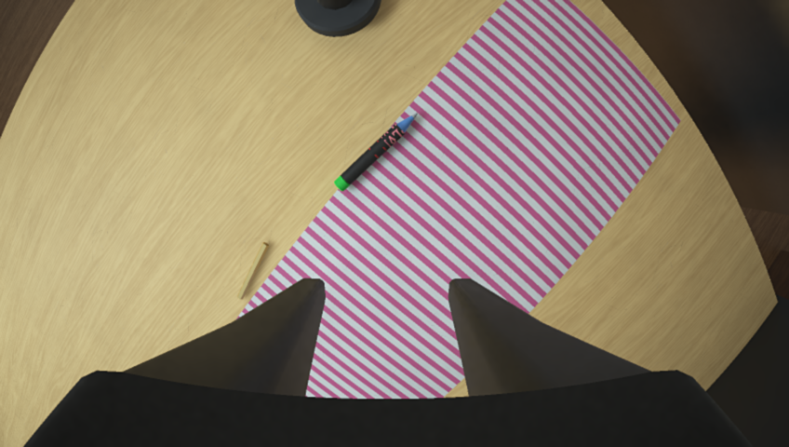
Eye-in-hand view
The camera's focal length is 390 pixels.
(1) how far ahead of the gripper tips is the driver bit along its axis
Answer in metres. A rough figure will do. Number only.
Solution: 0.27
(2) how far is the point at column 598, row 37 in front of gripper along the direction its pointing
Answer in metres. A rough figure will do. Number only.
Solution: 0.30
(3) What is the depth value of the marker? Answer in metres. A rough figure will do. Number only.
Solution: 0.37
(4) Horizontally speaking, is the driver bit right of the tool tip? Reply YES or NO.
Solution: NO
